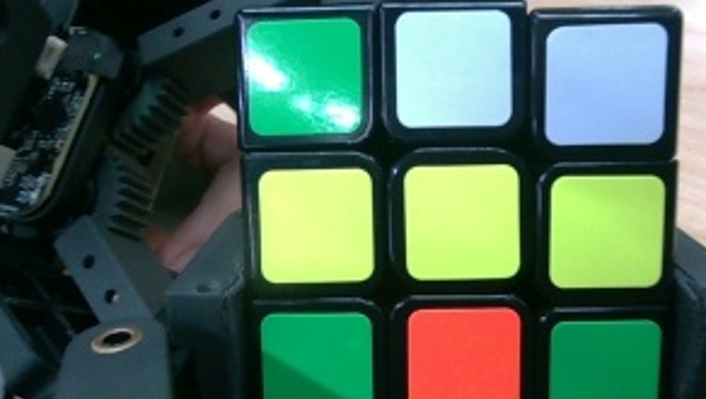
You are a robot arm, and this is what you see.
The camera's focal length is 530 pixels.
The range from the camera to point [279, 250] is 7.5 centimetres.
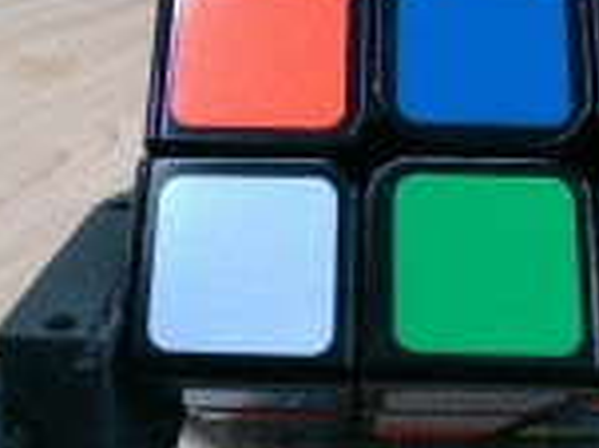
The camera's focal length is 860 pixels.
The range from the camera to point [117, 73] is 44.7 centimetres.
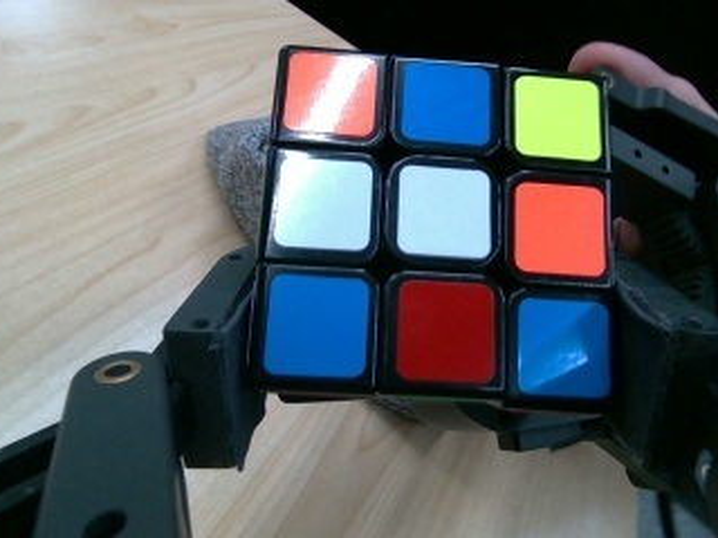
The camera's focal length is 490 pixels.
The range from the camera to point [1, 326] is 17.1 centimetres.
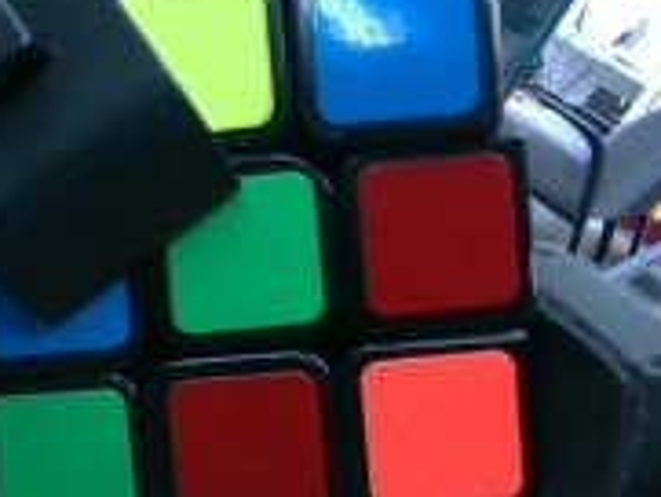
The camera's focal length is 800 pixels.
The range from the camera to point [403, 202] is 7.5 centimetres.
